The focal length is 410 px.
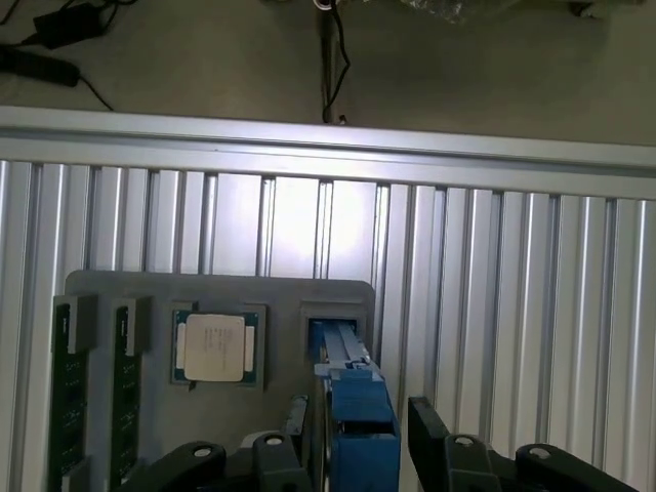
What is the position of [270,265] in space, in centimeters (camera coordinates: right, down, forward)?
(-3.9, 1.0, 27.6)

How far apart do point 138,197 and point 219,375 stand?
5.21 inches

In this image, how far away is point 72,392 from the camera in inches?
9.75

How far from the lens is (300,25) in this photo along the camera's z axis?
1129 millimetres

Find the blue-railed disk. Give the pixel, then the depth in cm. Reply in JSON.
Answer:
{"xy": [360, 411], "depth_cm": 10.9}

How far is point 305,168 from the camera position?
0.28m

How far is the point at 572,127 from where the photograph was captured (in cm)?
113.2

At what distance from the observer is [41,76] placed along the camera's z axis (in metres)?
1.09

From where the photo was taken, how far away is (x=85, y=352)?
25.6cm

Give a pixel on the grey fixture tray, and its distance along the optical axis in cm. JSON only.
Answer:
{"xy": [220, 293], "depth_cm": 26.4}

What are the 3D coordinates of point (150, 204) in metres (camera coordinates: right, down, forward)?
(-0.122, -0.032, 0.276)

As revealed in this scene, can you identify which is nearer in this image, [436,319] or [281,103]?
[436,319]

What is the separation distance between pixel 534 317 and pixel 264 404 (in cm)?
19.3

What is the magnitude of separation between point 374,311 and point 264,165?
0.12 m

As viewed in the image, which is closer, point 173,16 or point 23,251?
point 23,251

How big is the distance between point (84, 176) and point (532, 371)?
1.104 feet

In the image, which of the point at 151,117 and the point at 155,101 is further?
the point at 155,101

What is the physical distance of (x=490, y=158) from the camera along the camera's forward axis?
281 millimetres

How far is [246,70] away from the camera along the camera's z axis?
1.12m
